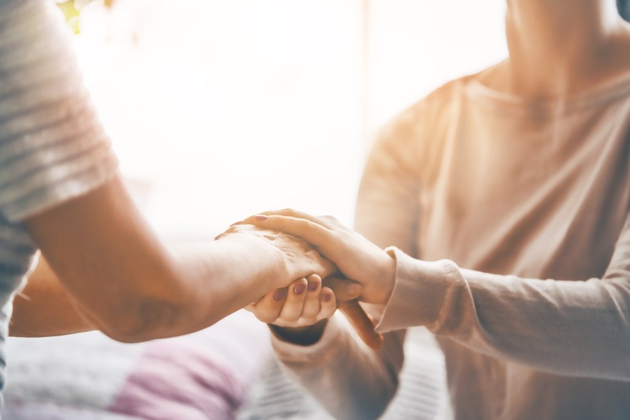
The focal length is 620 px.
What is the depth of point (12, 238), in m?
0.44
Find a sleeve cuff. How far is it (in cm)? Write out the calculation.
Pixel: (416, 292)
Opposite edges: (386, 332), (441, 260)
Size in pixels = sqrt((441 - 386)^2 + (332 - 260)^2) = 91 px
Real size ≈ 9.5 cm
Depth = focal length * real size / size in pixels = 620 * 9.5 / 91 = 64.7 cm
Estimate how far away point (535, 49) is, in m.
0.78
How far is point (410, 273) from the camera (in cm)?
65.8
